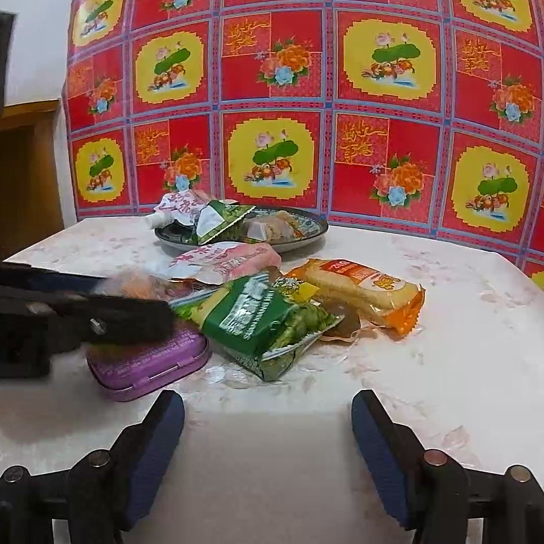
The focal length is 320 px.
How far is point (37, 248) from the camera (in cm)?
33.0
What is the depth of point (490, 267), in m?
0.260
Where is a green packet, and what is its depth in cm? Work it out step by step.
Position in the image: (247, 318)
Edge pixels: (227, 353), (277, 290)
Span in pixels = sqrt((277 - 227)^2 + (353 - 290)^2) = 80 px
Real span: about 3.6 cm
Distance from the camera = focal length * real span / span in pixels = 320 * 3.6 / 80 = 14.4 cm
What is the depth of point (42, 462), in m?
0.094
